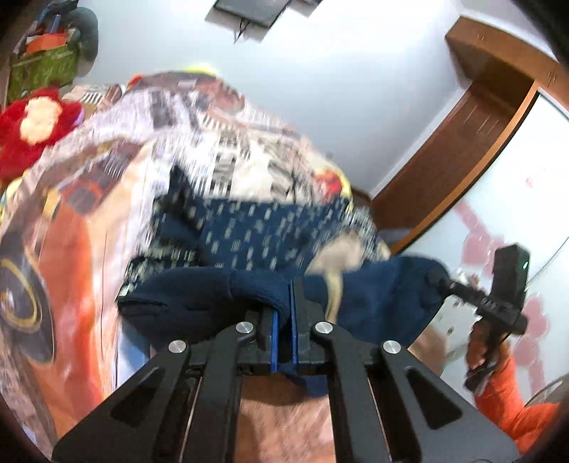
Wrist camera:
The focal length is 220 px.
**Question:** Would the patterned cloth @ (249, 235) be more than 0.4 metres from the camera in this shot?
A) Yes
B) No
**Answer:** B

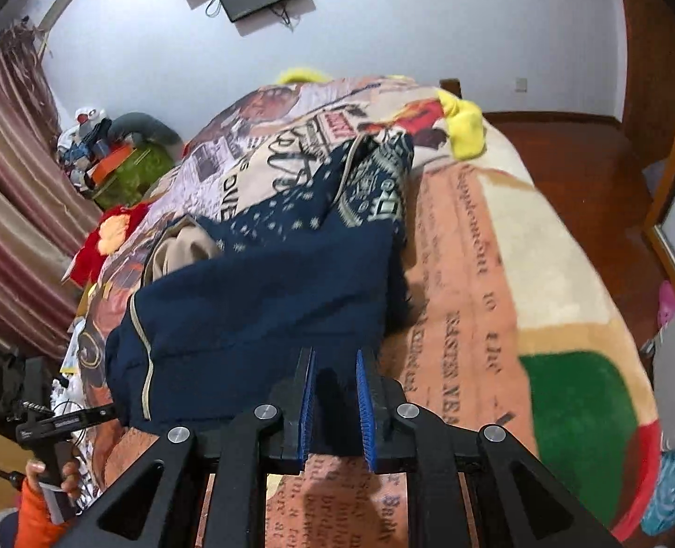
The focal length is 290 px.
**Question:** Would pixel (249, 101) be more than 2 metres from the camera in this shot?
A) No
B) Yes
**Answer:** A

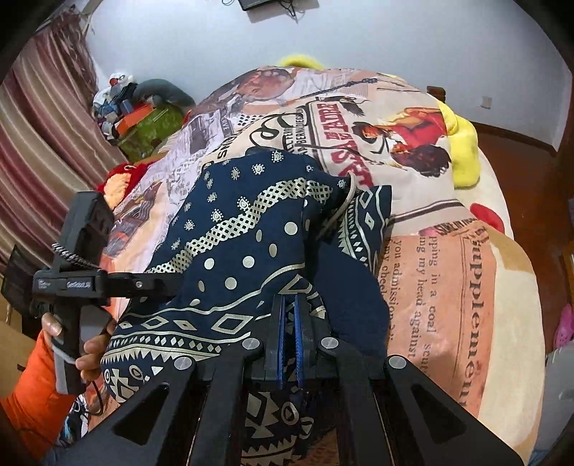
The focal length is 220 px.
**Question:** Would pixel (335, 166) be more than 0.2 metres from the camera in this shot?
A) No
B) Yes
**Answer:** B

